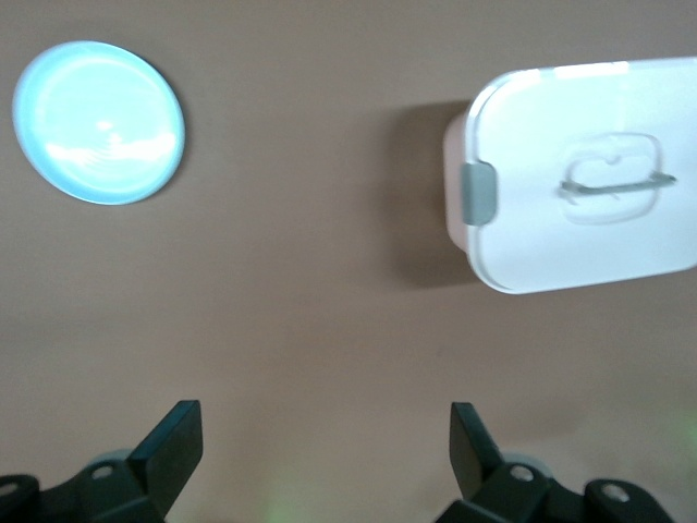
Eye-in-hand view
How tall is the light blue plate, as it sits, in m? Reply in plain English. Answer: It's 0.016 m tall.
